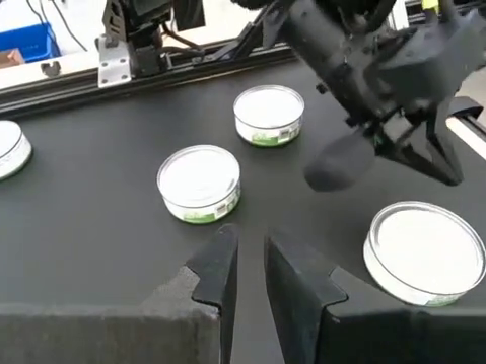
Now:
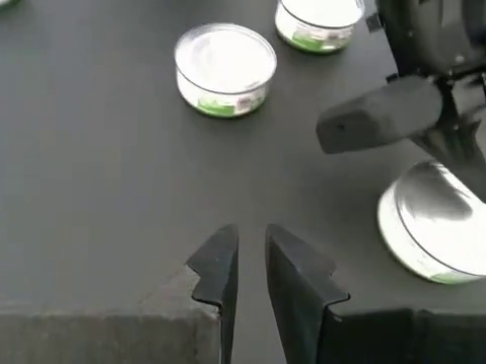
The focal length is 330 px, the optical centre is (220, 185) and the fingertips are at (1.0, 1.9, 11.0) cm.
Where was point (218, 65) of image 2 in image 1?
[193, 183]
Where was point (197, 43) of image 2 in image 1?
[172, 169]
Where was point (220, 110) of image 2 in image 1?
[203, 218]
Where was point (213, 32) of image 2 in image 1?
[182, 157]
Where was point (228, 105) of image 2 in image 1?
[209, 214]
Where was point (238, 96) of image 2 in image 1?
[215, 205]
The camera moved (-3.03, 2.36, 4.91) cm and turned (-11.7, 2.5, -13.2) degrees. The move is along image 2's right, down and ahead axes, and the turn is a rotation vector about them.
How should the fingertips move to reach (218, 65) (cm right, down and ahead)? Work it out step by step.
Match in image 1: (193, 183)
Lens distortion: small
With the camera's turn undone = (193, 183) rotated by (11.7, -2.5, 13.2) degrees = (187, 107)
Shift in y = 107 - 65 = 42 px
Pixels from centre = 107 - 185 = -78 px
Depth = (focal length · move down - pixels from centre · move ahead) / shift = (330 · 2.36 - (-78) · 4.91) / 42 = (778.8 - (-382.98)) / 42 = 1161.78 / 42 = 27.7 cm
Right of the camera = (x - centre x) · depth / focal length = (218 - 220) · 27.7 / 330 = -0.2 cm
Down from the camera = (y - centre y) · depth / focal length = (65 - 185) · 27.7 / 330 = -10.1 cm
From the fingertips = (right, down, depth) - fingertips = (-0.2, -10.1, 27.7) - (1.0, 1.9, 11.0) = (-1.2, -12.0, 16.7) cm
Would closing now pinch that exact spot? no
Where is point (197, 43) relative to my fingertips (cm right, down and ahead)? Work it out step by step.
Match in image 1: (172, 169)
Lens distortion: small
With the camera's turn undone = (172, 169) rotated by (11.7, -2.5, 13.2) degrees = (168, 87)
Shift in y = 87 - 43 = 44 px
Pixels from centre = 87 - 185 = -98 px
Depth = (focal length · move down - pixels from centre · move ahead) / shift = (330 · 2.36 - (-98) · 4.91) / 44 = (778.8 - (-481.18)) / 44 = 1259.98 / 44 = 28.6 cm
Right of the camera ≈ -2.0 cm
Down from the camera ≈ -12.5 cm
From the fingertips = (right, down, depth) - fingertips = (-2.0, -12.5, 28.6) - (1.0, 1.9, 11.0) = (-3.0, -14.4, 17.6) cm
Would closing now pinch that exact spot? no
